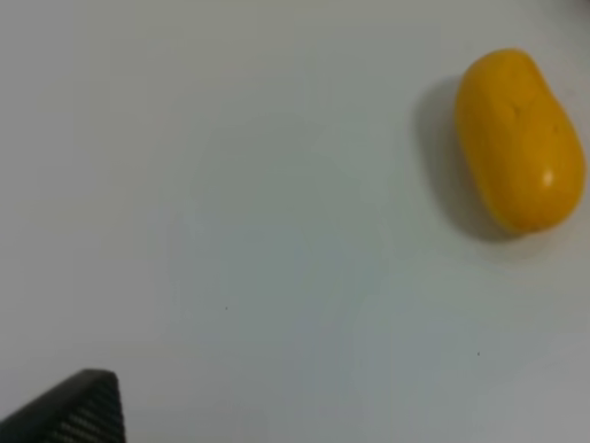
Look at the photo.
grip width for the mango at [519, 140] (inches) = 2.3
measured depth of the mango at [519, 140] (inches) = 14.1
real length of the mango at [519, 140] (inches) = 4.0
